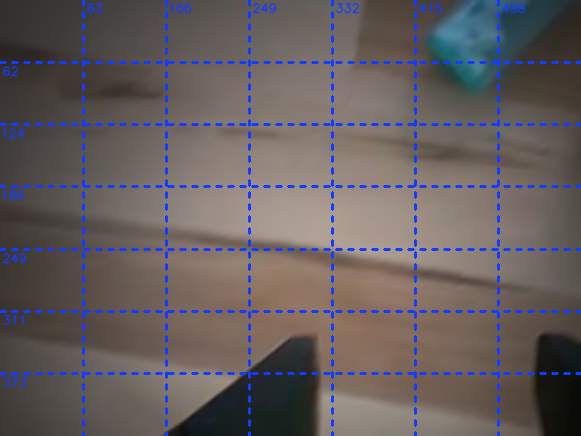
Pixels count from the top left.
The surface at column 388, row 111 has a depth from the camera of 21.8 centimeters.
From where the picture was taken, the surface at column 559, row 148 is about 21.5 centimeters away.
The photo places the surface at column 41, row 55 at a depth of 22.4 centimeters.
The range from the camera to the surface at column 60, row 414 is 23.2 centimeters.
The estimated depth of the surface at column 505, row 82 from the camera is 21.5 centimeters.
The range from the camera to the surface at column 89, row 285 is 22.8 centimeters.
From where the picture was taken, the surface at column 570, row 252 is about 21.7 centimeters away.
